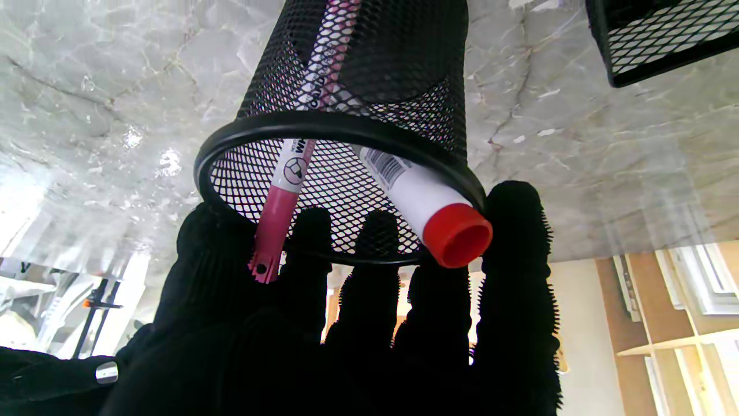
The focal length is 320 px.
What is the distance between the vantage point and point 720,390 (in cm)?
26.5

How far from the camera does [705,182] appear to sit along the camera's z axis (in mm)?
230

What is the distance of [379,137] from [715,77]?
0.199 metres

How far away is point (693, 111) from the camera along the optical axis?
0.173 m

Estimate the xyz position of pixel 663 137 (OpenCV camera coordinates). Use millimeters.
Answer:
(188, -47, 193)

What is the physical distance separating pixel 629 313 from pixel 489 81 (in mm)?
330

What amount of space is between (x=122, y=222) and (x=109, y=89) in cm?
28.7

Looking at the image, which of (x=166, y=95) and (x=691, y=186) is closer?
(x=166, y=95)

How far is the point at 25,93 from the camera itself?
0.207 meters

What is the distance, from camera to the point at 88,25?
15.8 cm

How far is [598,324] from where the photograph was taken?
13.72 inches

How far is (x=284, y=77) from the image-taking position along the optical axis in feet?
0.289

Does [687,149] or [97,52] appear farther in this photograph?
[687,149]

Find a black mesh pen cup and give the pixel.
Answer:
(374, 58)

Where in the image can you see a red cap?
(457, 234)

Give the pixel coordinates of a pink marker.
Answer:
(283, 202)

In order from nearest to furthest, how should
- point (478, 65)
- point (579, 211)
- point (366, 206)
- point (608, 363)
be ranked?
point (366, 206) < point (478, 65) < point (579, 211) < point (608, 363)

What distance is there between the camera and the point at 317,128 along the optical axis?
6.6cm

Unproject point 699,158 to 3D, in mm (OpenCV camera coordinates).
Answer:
(226, -36, 206)

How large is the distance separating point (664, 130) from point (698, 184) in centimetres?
8.8
